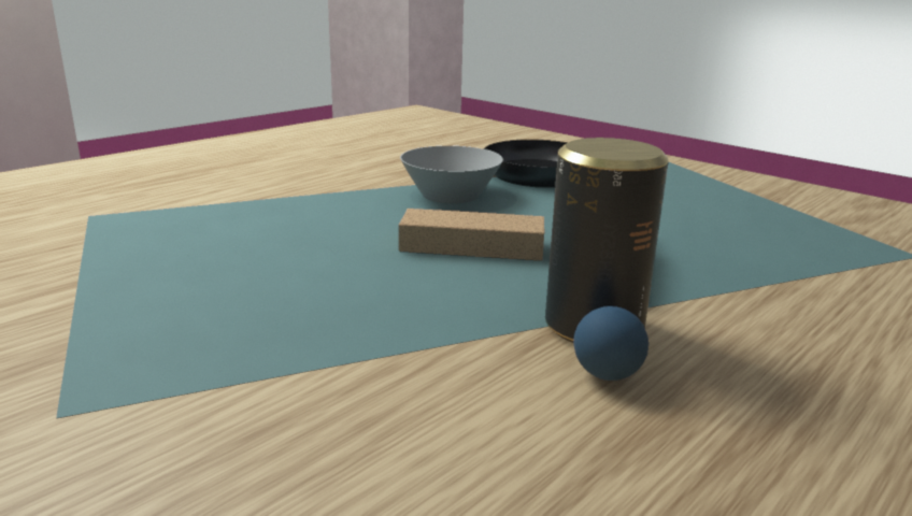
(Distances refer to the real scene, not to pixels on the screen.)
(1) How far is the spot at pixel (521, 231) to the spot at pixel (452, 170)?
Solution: roughly 22 cm
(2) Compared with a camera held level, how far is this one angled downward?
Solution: roughly 22 degrees
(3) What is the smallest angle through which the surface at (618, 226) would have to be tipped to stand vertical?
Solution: roughly 0 degrees
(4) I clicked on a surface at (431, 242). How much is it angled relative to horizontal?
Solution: roughly 90 degrees
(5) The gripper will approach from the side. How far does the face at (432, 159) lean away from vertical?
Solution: roughly 30 degrees
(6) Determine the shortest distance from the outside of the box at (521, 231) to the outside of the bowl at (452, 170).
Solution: roughly 7 cm
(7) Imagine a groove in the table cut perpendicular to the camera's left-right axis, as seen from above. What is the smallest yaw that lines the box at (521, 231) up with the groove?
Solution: roughly 84 degrees
